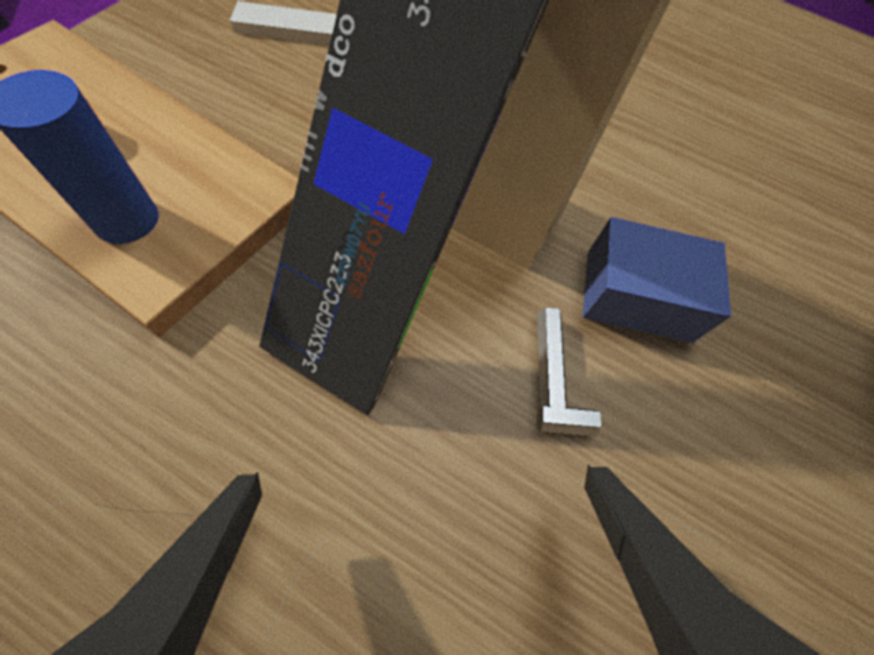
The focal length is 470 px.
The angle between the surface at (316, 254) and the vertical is 35°.
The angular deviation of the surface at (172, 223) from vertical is 90°.
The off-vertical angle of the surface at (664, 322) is 0°.
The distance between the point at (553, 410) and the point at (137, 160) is 172 millimetres.
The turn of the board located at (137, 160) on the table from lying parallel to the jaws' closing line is 37°.
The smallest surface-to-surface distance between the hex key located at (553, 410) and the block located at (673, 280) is 9 millimetres.
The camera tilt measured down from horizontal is 63°.
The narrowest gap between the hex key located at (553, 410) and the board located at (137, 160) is 96 millimetres.
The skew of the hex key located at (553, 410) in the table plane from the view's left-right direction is 86°.
